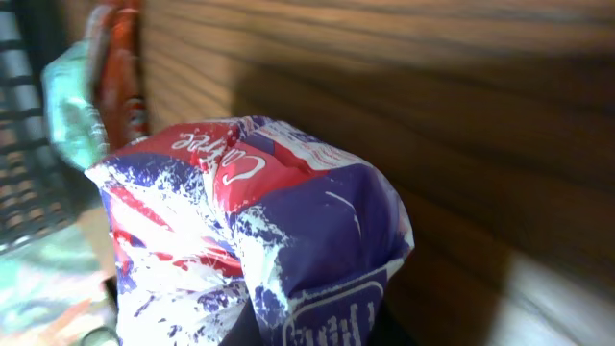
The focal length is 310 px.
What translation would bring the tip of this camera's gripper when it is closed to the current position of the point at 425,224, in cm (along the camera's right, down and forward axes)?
(3.8, -1.8, 0.2)

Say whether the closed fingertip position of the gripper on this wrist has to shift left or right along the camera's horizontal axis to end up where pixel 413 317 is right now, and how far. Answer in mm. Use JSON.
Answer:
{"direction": "right", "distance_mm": 39}

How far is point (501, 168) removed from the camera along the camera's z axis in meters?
0.078

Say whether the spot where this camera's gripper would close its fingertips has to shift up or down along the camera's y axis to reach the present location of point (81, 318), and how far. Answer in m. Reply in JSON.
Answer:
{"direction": "down", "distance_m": 0.419}

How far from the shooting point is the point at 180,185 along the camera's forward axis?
0.087m

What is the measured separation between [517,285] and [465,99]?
0.169ft

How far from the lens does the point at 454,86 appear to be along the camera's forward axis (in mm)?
82

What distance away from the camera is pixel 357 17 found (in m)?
0.096

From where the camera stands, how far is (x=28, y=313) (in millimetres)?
846

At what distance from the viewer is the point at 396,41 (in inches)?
3.52

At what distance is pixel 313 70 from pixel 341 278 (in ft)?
0.257

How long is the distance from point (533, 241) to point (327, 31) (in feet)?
0.284

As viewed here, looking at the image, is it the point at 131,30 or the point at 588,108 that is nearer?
the point at 588,108

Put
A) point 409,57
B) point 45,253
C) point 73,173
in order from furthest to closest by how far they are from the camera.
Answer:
point 45,253
point 73,173
point 409,57

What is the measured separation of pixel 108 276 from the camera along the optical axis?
60.9 cm

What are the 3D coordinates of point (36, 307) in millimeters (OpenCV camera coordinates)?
(-740, 374, 854)

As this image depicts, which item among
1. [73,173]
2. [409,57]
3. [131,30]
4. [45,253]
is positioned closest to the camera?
[409,57]

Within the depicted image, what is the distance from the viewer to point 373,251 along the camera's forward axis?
0.066 m

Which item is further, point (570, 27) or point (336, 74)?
point (336, 74)

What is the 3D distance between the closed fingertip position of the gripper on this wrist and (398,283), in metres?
0.037

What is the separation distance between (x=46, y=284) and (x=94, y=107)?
3.021 feet

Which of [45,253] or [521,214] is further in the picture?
[45,253]

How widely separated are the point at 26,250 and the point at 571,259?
108.0 centimetres

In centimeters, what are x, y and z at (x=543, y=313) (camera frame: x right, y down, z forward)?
(6.2, 3.7, 8.0)

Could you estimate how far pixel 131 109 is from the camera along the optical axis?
231mm

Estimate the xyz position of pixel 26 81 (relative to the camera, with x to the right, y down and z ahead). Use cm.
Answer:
(-30.7, -10.0, 34.0)

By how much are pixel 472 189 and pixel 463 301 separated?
3.6 cm
